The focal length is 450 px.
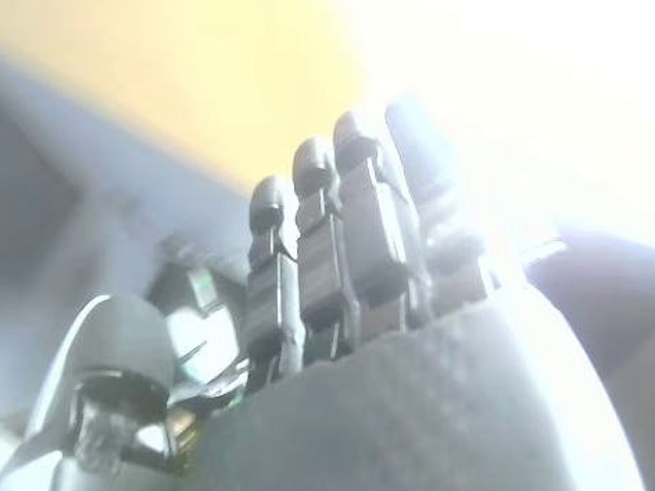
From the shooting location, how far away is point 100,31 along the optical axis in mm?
251

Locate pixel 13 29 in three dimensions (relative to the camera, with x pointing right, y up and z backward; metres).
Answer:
(-0.167, 0.114, -0.250)

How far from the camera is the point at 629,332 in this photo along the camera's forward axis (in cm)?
103.4

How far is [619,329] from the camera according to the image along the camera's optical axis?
1039mm

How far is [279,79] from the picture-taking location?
0.26 metres

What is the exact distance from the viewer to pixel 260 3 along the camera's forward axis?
0.839ft

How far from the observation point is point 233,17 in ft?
0.84

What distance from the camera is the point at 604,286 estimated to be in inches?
41.31

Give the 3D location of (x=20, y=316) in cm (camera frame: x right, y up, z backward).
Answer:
(-36.4, -8.4, -52.4)

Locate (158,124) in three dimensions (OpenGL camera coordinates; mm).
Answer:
(-92, 66, -257)

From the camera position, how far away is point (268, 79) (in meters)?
0.26

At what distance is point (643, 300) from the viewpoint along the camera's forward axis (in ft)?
3.36
